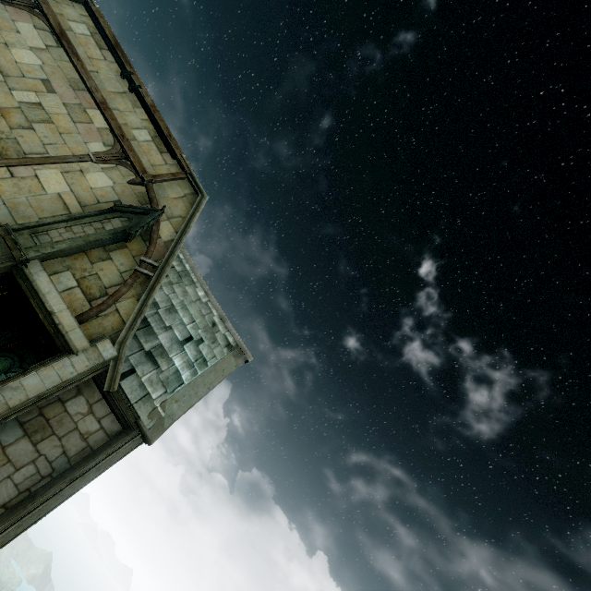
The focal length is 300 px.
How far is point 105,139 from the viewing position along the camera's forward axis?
10164 mm

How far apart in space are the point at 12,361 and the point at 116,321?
13091mm

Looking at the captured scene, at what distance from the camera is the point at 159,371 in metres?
9.42

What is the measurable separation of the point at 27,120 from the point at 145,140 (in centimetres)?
334

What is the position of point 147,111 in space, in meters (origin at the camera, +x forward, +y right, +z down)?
(11.55, -5.80, -7.20)

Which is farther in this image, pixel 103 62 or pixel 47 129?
pixel 103 62

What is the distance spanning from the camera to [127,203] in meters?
9.92

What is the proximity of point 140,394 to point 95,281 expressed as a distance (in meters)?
3.54

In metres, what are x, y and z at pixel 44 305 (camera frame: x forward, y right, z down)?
(7.44, -6.31, 0.24)

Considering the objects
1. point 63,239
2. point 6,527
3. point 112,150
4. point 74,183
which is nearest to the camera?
point 6,527

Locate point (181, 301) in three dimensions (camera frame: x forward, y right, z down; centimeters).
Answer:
(1149, -444, 23)

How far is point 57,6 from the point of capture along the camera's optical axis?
10.7 metres

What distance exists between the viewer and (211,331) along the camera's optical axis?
39.6 feet

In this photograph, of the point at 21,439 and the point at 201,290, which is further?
the point at 201,290

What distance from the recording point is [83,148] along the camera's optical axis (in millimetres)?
9609

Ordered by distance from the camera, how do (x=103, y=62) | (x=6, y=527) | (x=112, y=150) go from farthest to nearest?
(x=103, y=62) → (x=112, y=150) → (x=6, y=527)

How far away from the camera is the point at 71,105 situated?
983 centimetres

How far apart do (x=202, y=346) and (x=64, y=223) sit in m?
5.82

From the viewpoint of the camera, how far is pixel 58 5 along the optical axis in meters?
10.7

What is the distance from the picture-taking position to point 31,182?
8.41m

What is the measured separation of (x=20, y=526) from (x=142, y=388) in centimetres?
354

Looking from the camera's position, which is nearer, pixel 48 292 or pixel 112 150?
pixel 48 292

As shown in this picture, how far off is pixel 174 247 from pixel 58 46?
26.4 ft
